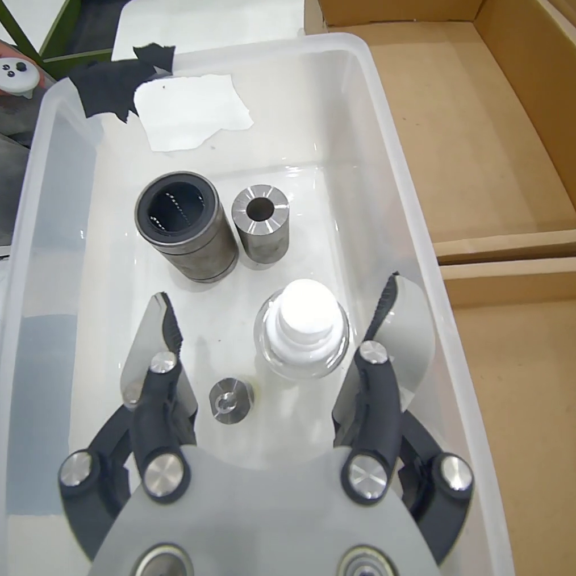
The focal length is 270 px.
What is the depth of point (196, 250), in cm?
16.4
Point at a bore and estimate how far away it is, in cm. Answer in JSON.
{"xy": [260, 208], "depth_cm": 18.4}
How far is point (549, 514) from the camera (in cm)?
15.6
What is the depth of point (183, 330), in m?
0.21
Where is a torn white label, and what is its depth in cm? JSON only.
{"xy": [191, 116], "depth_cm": 18.7}
